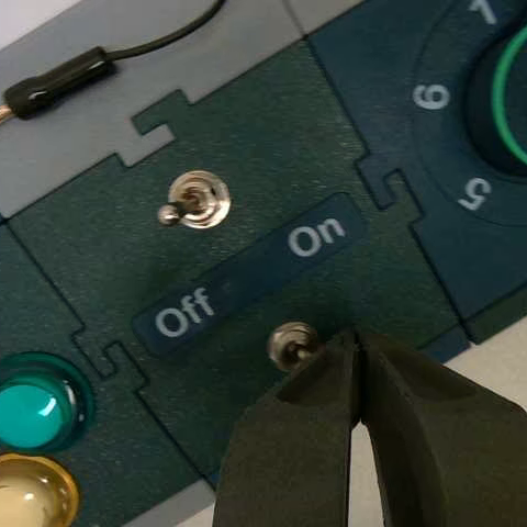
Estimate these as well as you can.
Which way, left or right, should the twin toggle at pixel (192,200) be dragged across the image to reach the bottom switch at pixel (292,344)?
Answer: right
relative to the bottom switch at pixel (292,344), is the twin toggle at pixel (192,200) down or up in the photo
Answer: up
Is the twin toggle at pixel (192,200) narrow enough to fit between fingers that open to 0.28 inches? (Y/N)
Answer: N
